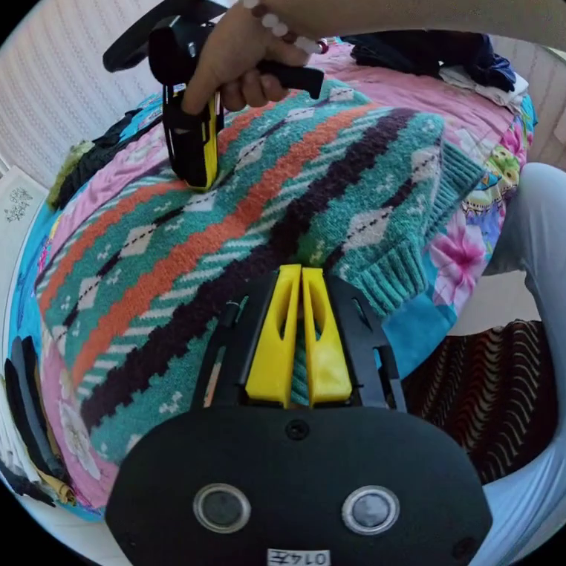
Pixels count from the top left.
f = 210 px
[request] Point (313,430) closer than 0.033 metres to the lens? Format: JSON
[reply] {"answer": false}
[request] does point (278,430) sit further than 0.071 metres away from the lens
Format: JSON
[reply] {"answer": false}
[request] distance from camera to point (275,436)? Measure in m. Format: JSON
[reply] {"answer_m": 0.047}
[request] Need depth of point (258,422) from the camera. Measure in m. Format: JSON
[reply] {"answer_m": 0.051}
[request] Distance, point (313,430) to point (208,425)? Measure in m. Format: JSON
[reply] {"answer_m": 0.029}
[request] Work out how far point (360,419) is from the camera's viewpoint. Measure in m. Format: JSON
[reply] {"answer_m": 0.049}
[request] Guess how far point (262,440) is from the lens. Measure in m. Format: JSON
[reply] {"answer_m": 0.047}
